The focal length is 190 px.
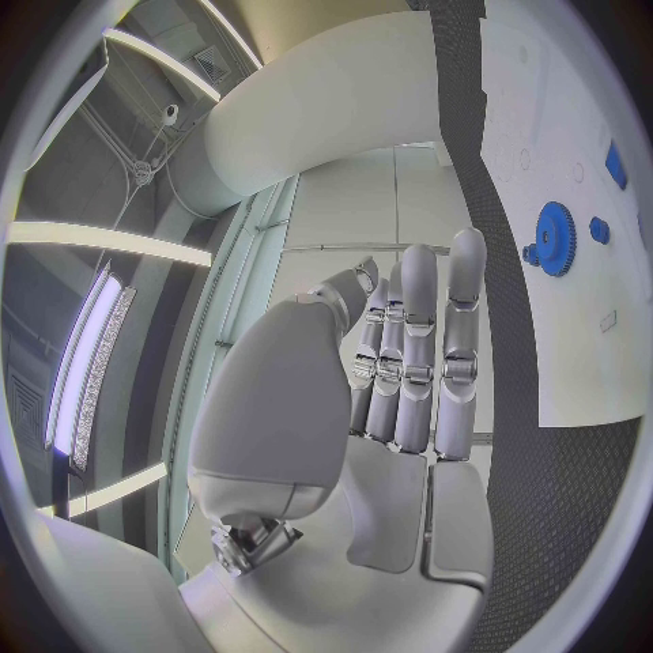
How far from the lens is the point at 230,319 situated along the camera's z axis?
1.75 metres

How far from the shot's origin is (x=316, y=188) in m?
1.39

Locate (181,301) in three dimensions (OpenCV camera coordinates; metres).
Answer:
(-1.643, -0.245, 1.676)

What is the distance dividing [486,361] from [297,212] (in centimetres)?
152.1

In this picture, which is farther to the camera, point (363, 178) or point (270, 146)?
point (363, 178)

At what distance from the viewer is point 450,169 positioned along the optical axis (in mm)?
993

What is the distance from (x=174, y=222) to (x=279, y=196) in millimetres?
1156

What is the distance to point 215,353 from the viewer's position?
1.76m

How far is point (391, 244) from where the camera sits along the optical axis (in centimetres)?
106.4

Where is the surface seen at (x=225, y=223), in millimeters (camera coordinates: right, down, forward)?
(-1062, -855, 1606)

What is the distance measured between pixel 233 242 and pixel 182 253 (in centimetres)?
60.3

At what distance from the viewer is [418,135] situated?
0.70 meters

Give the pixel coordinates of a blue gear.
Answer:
[554,238]

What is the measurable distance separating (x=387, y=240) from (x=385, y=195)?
0.31 m

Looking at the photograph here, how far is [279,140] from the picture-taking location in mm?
933

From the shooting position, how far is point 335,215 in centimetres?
125.3

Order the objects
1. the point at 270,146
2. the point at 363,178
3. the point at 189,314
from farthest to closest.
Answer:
the point at 189,314 → the point at 363,178 → the point at 270,146

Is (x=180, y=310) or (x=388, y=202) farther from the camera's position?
(x=180, y=310)
